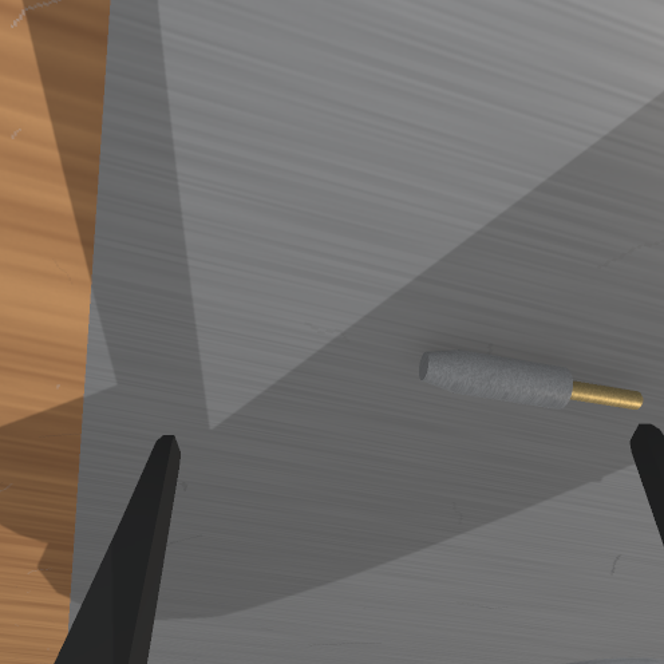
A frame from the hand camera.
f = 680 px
Query: Pixel (276,588) and pixel (502,641): distance?
A. 0.040 m
B. 0.064 m
C. 0.103 m
D. 0.025 m
Result: C. 0.103 m
Query: Work out how far pixel (276,588) is from the camera's viewpoint.
A. 0.230 m
B. 0.479 m
Result: A. 0.230 m
Query: Find the distance between pixel (99,60) and the camera.
A. 0.171 m
B. 0.094 m
C. 0.312 m
D. 0.052 m
Result: B. 0.094 m
Query: Between pixel (222,524) and pixel (593,426), which is at greater depth?
A. pixel (593,426)
B. pixel (222,524)
Result: B. pixel (222,524)
Query: Quick one: depth of pixel (502,641)?
A. 0.270 m
B. 0.159 m
Result: A. 0.270 m
Query: Tell me how far into the scene pixel (544,477) sits, measured from the camera.
A. 0.175 m
B. 0.279 m
C. 0.444 m
D. 0.707 m
Result: A. 0.175 m
Query: Depth to pixel (335,504), please.
A. 0.116 m
B. 0.186 m
Result: B. 0.186 m
Query: If you measured straight from pixel (99,60) to pixel (335,504) with a ruler, what would you get?
A. 0.422 m
B. 0.234 m
C. 0.072 m
D. 0.130 m
Result: D. 0.130 m
